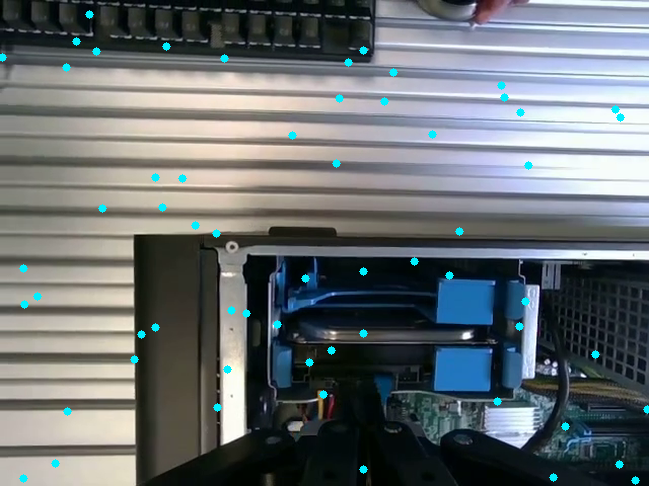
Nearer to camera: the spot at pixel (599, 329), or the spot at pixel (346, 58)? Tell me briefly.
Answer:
It looks like the spot at pixel (599, 329) is nearer.
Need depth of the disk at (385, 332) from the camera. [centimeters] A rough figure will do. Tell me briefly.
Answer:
19 centimetres from the camera.
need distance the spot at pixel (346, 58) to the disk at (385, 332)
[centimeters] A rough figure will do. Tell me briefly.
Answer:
My estimate is 23 centimetres.
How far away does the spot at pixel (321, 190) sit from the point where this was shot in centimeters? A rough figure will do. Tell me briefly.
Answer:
Estimated at 34 centimetres.
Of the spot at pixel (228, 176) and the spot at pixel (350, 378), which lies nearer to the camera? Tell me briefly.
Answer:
The spot at pixel (350, 378), I think.
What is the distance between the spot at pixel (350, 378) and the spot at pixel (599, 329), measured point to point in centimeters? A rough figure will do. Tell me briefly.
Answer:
Straight line: 14 centimetres.
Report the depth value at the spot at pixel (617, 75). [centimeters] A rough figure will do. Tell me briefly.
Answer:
The depth is 34 centimetres.
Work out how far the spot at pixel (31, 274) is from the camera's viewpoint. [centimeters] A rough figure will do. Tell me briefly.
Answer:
About 33 centimetres.
